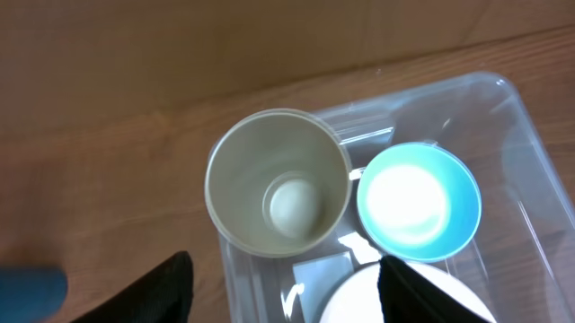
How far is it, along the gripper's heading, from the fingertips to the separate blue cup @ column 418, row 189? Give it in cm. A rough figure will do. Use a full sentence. The forward distance from the fingertips along the tool axis to the separate blue cup @ column 418, row 189 is 22 centimetres.
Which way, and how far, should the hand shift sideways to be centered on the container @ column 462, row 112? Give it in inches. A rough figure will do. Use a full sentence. To line the gripper up with the container @ column 462, row 112, it needs to move 7 inches to the right.
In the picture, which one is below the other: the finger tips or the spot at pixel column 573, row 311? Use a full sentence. In the picture, the spot at pixel column 573, row 311 is below the finger tips.
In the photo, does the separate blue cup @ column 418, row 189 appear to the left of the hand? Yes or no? No.
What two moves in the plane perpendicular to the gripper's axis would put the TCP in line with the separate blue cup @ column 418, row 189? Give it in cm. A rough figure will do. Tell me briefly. Shift 15 centimetres to the right and 10 centimetres down.
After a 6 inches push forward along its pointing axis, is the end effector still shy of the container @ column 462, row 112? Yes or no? Yes.
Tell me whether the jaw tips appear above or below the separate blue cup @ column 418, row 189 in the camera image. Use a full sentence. The jaw tips appear below the separate blue cup @ column 418, row 189 in the camera image.
